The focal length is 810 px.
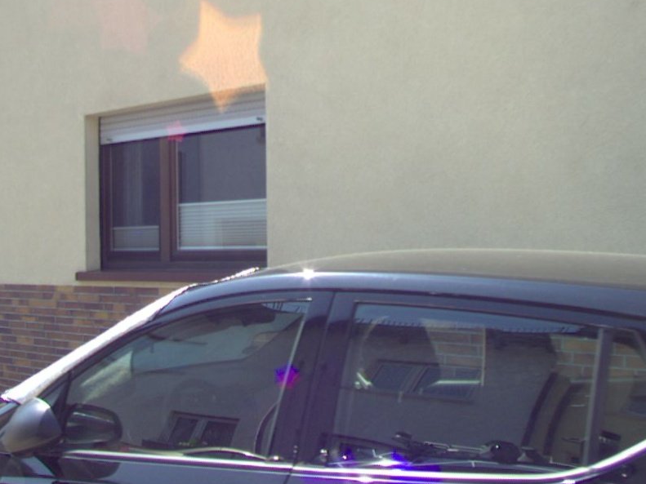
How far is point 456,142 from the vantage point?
474 cm

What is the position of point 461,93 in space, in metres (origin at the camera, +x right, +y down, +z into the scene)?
(0.76, -0.81, 4.71)

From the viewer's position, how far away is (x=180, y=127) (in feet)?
20.2

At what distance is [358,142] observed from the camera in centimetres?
508

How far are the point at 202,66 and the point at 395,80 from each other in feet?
5.04

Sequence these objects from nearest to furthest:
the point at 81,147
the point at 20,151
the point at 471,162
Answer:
the point at 471,162
the point at 81,147
the point at 20,151

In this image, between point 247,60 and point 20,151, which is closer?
point 247,60

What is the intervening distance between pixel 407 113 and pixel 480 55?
0.52 m

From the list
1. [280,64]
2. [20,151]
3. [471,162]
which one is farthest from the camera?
[20,151]

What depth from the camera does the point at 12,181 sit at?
7075mm

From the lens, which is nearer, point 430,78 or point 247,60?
point 430,78

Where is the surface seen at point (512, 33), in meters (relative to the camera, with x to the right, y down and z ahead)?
(1.01, -1.10, 4.57)

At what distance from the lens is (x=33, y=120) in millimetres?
6881

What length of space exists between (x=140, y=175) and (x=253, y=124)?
1.52 m

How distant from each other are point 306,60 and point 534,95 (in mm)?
1513

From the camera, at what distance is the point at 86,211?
21.4ft

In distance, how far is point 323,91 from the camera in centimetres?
523

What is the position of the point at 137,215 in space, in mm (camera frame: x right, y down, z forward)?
(-1616, -227, 6940)

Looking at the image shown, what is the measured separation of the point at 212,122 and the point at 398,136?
1.63 metres

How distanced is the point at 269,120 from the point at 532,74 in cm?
187

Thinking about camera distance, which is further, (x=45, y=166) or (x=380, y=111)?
(x=45, y=166)

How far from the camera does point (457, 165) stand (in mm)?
4757

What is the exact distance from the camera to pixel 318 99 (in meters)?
5.23
